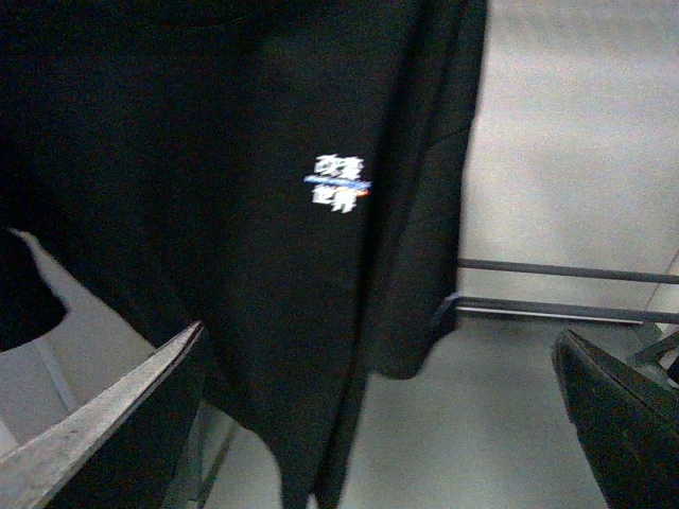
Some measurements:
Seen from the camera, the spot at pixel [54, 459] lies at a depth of 6.0 cm.
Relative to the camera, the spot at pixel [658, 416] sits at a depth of 7.2 cm.
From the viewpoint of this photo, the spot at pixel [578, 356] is 9.1 cm away.
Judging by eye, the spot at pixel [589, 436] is 8.8 cm from the camera.
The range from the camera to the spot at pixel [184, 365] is 8.4 cm.
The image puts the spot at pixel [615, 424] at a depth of 8.0 cm.
